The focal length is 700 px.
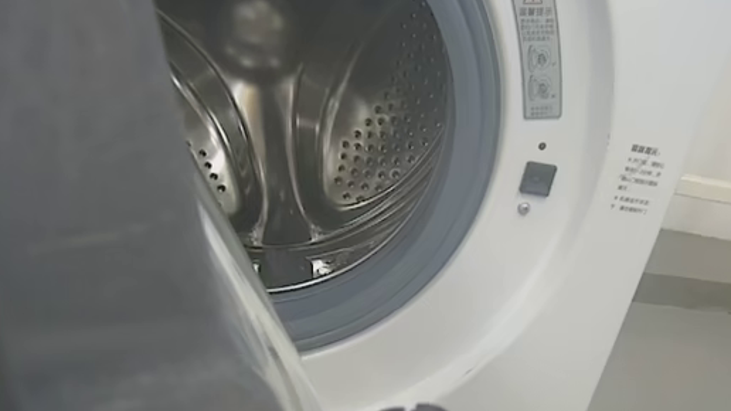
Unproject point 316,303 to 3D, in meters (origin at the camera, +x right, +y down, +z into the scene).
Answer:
(-0.036, 0.069, 0.492)

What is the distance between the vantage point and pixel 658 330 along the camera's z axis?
1.219m

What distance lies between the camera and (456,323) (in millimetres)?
490

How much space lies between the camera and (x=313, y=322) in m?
0.485

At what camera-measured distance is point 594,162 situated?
434mm

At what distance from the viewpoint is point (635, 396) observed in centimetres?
101.9

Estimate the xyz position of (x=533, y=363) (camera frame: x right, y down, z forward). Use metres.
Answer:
(0.119, 0.114, 0.490)

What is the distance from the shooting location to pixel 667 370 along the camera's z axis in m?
1.094

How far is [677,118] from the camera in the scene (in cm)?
42.1

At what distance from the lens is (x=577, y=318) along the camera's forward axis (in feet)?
1.563

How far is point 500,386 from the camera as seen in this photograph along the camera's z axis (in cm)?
49.7

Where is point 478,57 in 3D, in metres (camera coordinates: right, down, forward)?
(0.063, -0.083, 0.411)
